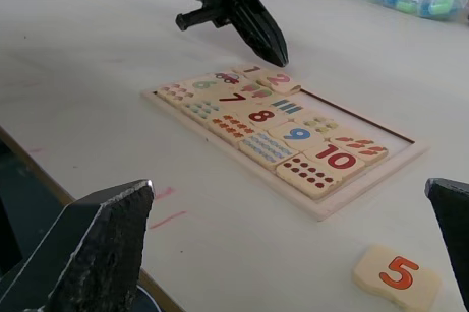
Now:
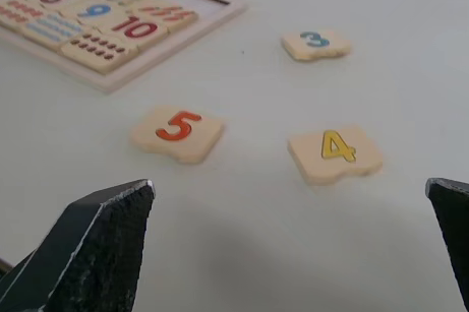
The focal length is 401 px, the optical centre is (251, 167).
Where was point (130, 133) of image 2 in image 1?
[352, 270]
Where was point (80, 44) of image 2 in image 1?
[292, 167]
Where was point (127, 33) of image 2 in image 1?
[330, 162]
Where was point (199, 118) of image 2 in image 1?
[417, 268]
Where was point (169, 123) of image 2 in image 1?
[389, 268]
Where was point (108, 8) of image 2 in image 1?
[308, 133]
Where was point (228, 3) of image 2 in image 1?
[413, 142]
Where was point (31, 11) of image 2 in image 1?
[244, 128]
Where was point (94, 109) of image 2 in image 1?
[312, 236]
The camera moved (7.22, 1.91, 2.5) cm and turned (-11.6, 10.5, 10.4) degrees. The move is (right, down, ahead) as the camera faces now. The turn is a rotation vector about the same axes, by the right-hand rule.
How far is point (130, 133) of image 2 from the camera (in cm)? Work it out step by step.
Same point in image 1: (352, 270)
Lens distortion: small
With the camera's turn undone = (352, 270) rotated by (11.6, -10.5, -10.4) degrees = (284, 173)
Shift in x = 284 - 130 = 154 px
Pixels from centre = 284 - 251 = 33 px
Depth = (focal length * move right - pixels from centre * move ahead) / shift = (401 * 7.22 - 33 * 2.5) / 154 = (2895.22 - 82.5) / 154 = 2812.72 / 154 = 18.3 cm
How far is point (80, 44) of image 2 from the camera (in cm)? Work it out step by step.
Same point in image 1: (292, 167)
Lens distortion: small
With the camera's turn undone = (292, 167) rotated by (11.6, -10.5, -10.4) degrees = (210, 84)
Shift in x = 210 - 80 = 130 px
Pixels from centre = 210 - 251 = -41 px
Depth = (focal length * move right - pixels from centre * move ahead) / shift = (401 * 7.22 - (-41) * 2.5) / 130 = (2895.22 - (-102.5)) / 130 = 2997.72 / 130 = 23.1 cm
